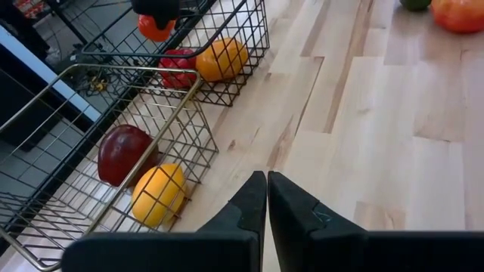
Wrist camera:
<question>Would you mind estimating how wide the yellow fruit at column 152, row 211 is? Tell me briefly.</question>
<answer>Probably around 6 cm.</answer>
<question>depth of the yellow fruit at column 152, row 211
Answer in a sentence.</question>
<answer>The depth is 27 cm.</answer>
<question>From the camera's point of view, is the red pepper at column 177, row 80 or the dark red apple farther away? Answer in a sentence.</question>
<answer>The red pepper sits farther back.</answer>
